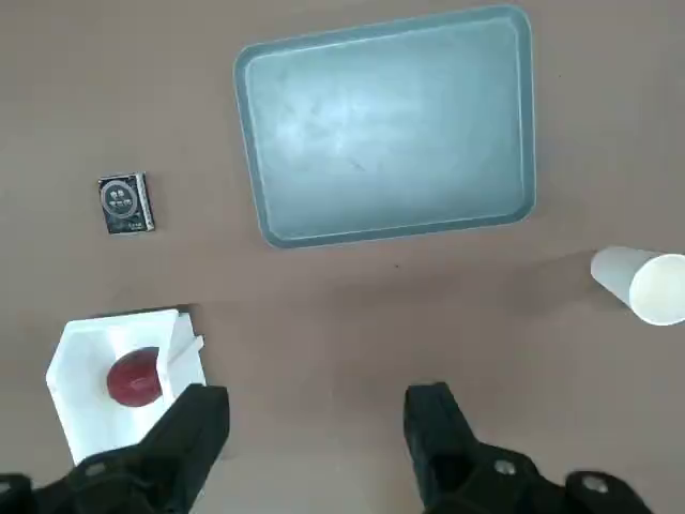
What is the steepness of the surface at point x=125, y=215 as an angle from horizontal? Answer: 6 degrees
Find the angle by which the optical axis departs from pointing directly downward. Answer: 14 degrees
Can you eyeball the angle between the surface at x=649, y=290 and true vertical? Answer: 80 degrees
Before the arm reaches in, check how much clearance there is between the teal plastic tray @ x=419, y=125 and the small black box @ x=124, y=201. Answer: 135 mm
